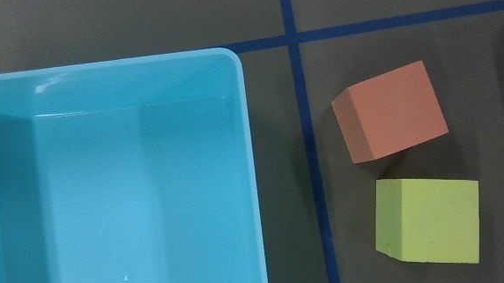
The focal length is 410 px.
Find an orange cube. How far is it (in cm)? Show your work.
Pixel: (389, 113)
Edges: (342, 130), (435, 96)
Span in pixels = √((435 − 342)² + (130 − 96)²) = 99 px
Physical span ≈ 7.9 cm
Depth = focal length × physical span / span in pixels = 410 × 7.9 / 99 = 32.7 cm
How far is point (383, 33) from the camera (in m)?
0.379
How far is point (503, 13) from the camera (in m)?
0.380
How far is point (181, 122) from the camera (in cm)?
37.5
